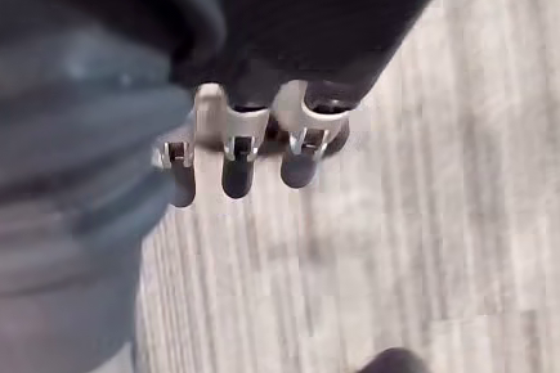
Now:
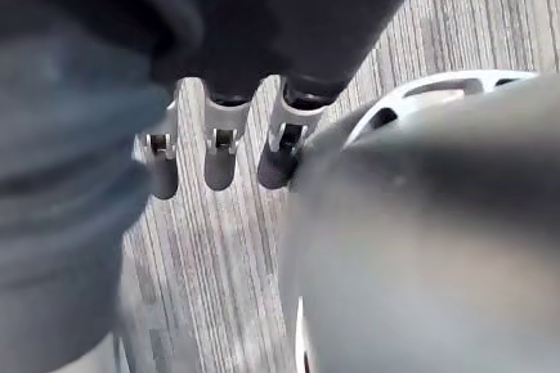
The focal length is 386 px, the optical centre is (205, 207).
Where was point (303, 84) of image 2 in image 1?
on the gripper
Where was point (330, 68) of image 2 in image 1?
on the gripper
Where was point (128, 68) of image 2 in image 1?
on the gripper
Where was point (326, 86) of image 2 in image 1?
on the gripper
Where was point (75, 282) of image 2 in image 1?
on the gripper
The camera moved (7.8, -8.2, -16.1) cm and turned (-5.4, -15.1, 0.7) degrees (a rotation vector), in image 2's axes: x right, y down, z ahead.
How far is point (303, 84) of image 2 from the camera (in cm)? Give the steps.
In image 1: it moves with the camera, so can't triangulate
Estimated depth: about 10.1 cm
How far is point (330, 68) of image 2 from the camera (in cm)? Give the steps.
In image 1: it moves with the camera, so can't triangulate
Estimated depth: about 9.0 cm
